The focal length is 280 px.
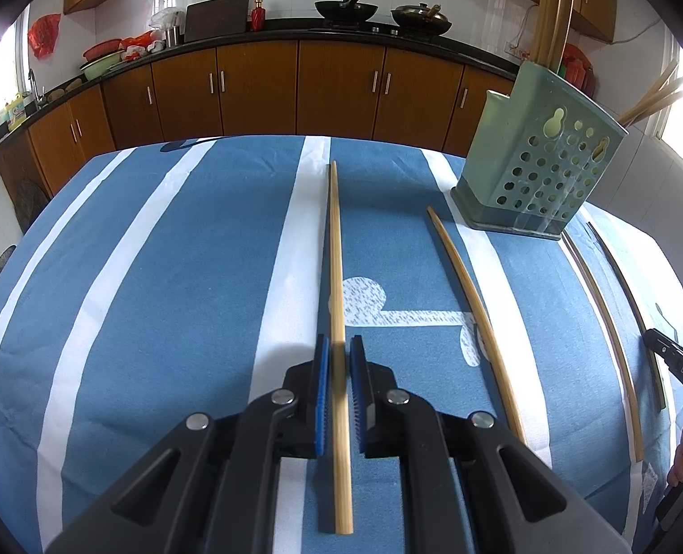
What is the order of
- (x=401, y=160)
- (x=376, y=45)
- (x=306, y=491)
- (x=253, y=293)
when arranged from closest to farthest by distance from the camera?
(x=306, y=491)
(x=253, y=293)
(x=401, y=160)
(x=376, y=45)

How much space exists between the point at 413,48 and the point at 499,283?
1.214 metres

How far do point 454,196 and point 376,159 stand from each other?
8.5 centimetres

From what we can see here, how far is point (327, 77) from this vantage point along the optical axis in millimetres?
977

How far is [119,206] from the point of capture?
0.184 m

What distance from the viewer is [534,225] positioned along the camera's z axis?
20.3cm

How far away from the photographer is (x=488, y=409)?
0.113m

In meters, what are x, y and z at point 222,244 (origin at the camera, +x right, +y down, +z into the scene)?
(-0.076, -0.021, 0.165)

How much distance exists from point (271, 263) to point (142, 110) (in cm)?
155.1

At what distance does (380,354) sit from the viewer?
130 mm

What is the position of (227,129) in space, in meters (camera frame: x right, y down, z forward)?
(-0.566, -0.733, 1.144)

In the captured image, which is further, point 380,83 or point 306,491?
point 380,83

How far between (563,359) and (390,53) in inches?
49.51

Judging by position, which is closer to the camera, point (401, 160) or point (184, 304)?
point (184, 304)

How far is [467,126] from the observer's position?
3.703 ft

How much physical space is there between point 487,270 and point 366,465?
0.147m

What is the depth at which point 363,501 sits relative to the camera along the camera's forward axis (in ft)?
0.276

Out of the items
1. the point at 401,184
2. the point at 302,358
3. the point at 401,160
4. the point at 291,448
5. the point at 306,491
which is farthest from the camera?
the point at 401,160

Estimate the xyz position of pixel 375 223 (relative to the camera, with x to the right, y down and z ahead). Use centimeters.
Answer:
(2.4, -3.8, 19.1)

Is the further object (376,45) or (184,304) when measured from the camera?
(376,45)

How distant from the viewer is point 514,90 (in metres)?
0.123

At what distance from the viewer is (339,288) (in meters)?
0.144

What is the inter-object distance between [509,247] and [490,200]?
0.043 metres
